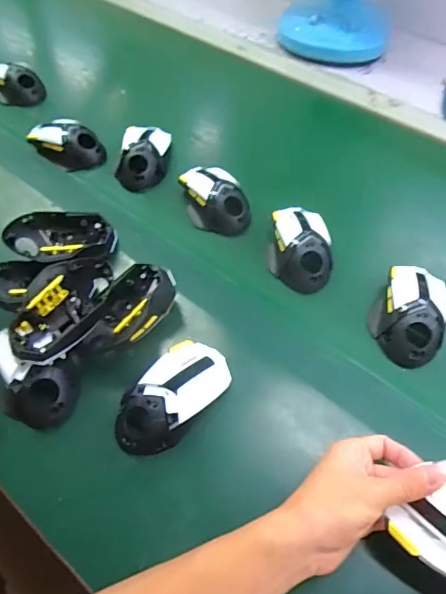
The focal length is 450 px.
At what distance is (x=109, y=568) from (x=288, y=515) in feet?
0.534

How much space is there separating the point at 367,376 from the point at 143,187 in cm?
37.1

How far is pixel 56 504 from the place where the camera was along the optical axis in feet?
1.276

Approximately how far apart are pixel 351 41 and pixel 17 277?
649mm

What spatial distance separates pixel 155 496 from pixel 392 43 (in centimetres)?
81.8

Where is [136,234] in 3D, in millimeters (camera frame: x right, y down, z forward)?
(-105, -76, 542)

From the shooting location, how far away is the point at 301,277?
0.501 metres

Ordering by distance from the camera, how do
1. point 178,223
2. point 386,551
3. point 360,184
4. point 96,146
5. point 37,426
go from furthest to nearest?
point 360,184
point 96,146
point 178,223
point 37,426
point 386,551

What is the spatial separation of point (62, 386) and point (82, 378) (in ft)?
0.078

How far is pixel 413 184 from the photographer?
0.648 m

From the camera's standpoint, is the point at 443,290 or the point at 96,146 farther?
the point at 96,146

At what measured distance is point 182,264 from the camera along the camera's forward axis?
1.742 feet

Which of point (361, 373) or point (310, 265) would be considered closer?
point (361, 373)

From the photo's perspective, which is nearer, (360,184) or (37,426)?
(37,426)

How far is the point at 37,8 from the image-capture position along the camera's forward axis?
1.077 meters

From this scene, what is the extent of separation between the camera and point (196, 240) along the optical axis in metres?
0.546

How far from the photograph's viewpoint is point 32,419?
0.409 meters

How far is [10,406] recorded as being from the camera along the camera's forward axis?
0.413 metres

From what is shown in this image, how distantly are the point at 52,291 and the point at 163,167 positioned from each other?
249 millimetres

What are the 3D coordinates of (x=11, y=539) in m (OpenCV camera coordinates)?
(-0.308, 0.353, 0.651)

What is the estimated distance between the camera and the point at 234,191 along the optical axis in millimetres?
555

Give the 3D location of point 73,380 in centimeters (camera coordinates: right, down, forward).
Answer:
(-14.7, 8.2, 43.7)

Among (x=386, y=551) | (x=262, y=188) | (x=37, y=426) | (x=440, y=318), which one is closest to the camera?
(x=386, y=551)
